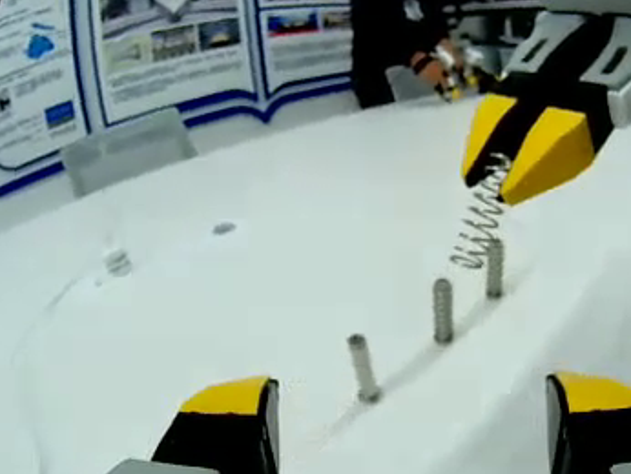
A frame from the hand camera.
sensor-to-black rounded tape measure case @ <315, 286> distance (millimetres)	Not visible
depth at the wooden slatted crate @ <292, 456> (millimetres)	Not found
